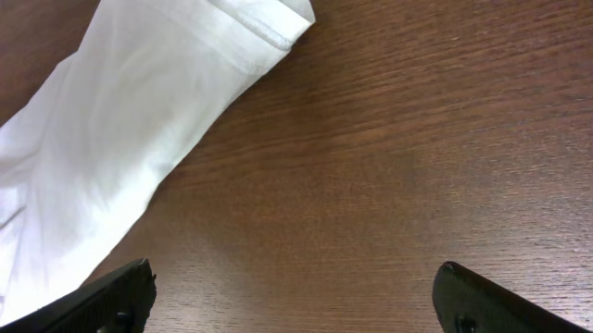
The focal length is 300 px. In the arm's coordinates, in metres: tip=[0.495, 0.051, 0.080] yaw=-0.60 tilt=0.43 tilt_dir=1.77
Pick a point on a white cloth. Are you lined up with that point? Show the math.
White cloth: at (124, 107)
Going straight down, the gripper lands at: (340, 206)
Gap right in the image ≈ -0.155 m
Gap up in the image ≈ 0.059 m
Image right, in the arm's axes = (cos(yaw), sin(yaw)) = (cos(-0.60), sin(-0.60)) = (0.825, -0.565)
Image up, in the arm's axes = (-sin(yaw), cos(yaw)) = (0.565, 0.825)
Move = gap right × image right + gap up × image up = -0.155 × (0.825, -0.565) + 0.059 × (0.565, 0.825) = (-0.095, 0.136) m
Target = tip + move = (0.495, 0.051) + (-0.095, 0.136) = (0.400, 0.187) m
Length of the move = √((-0.095)² + 0.136²) = 0.166 m
Lined up (within 0.02 m)? 0.166 ≥ 0.02, so no
